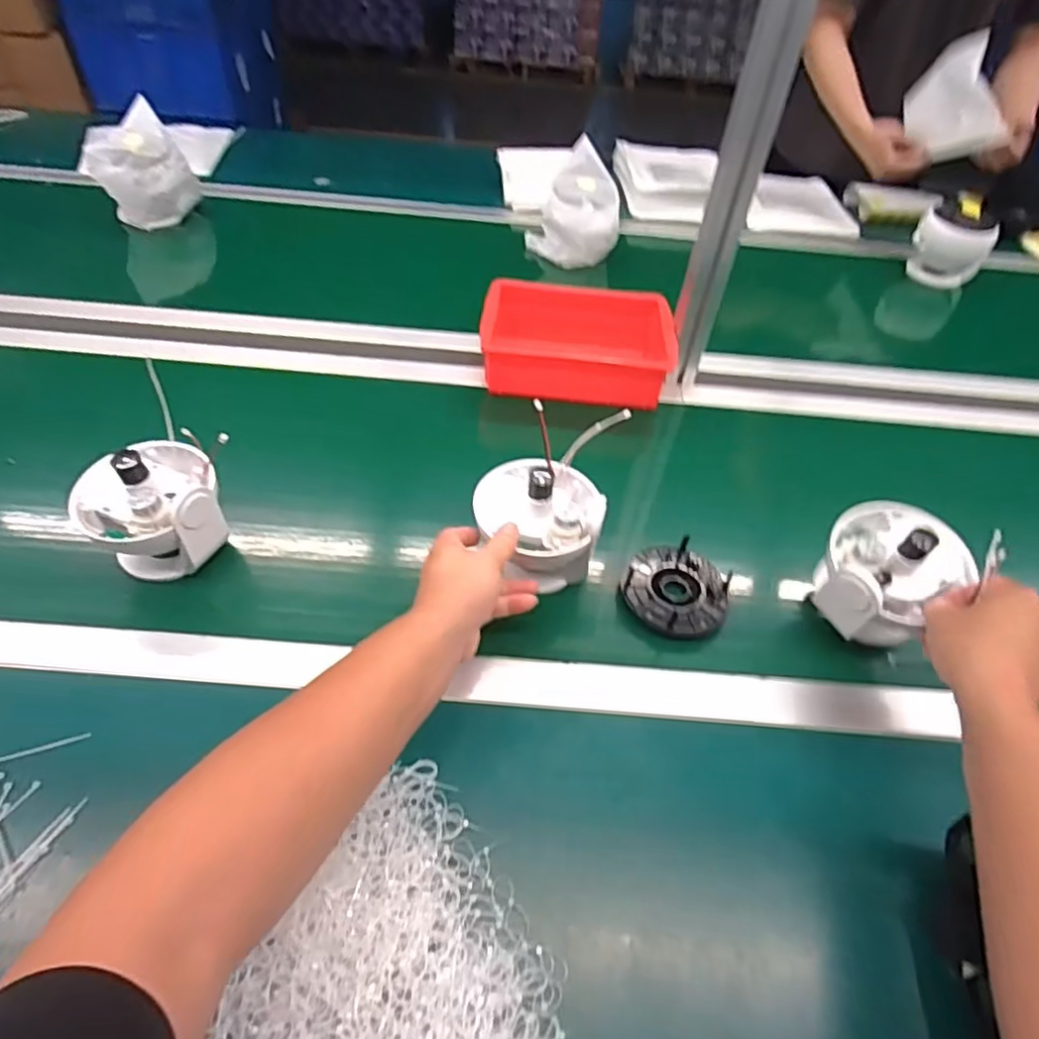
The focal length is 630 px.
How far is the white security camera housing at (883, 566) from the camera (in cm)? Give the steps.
Edges: (829, 624), (942, 520)
Actual span ≈ 13.7 cm
Apparent span = sqrt((942 - 829)^2 + (624 - 520)^2) = 154 px
Distance from the camera = focal length * actual span / apparent span = 630 * 13.7 / 154 = 56.0 cm
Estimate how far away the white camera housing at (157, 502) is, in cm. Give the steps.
Edges: (68, 512), (223, 512)
Actual span ≈ 14.5 cm
Apparent span = 223 - 68 = 155 px
Distance from the camera = focal length * actual span / apparent span = 630 * 14.5 / 155 = 58.9 cm
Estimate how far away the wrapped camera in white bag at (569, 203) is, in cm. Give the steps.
Edges: (588, 138), (529, 252)
Actual span ≈ 21.2 cm
Apparent span = sqrt((588 - 529)^2 + (252 - 138)^2) = 128 px
Distance from the camera = focal length * actual span / apparent span = 630 * 21.2 / 128 = 104.3 cm
